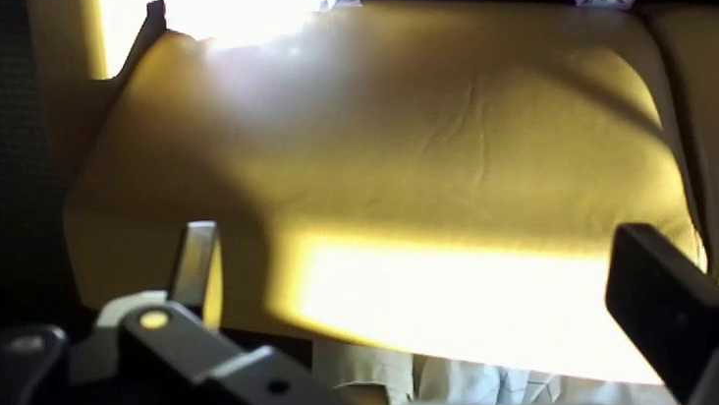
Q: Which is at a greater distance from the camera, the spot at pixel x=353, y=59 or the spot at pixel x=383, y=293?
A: spot at pixel x=353, y=59
